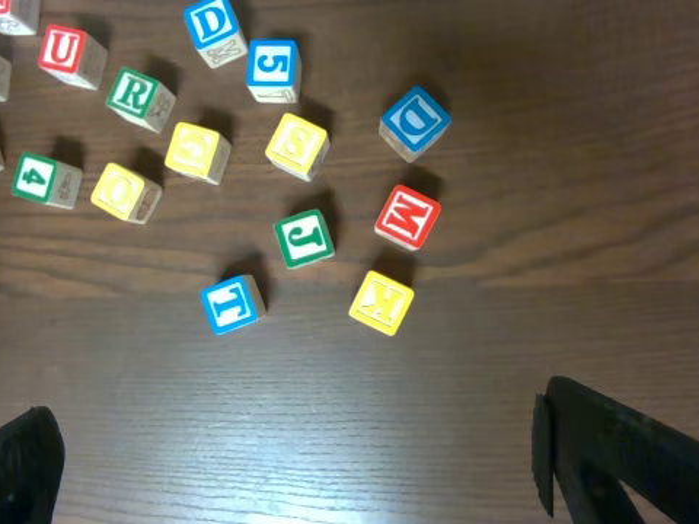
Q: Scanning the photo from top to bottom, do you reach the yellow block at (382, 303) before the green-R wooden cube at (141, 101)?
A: No.
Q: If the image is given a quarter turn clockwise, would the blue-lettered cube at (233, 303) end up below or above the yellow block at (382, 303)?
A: Above.
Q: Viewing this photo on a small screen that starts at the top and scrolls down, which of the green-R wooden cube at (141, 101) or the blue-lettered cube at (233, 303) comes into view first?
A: The green-R wooden cube.
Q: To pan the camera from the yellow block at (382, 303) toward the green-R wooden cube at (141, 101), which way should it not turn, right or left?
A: Right.
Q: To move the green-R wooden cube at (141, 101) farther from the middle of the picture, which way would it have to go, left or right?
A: Left.
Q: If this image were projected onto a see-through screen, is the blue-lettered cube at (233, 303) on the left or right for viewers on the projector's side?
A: Left.
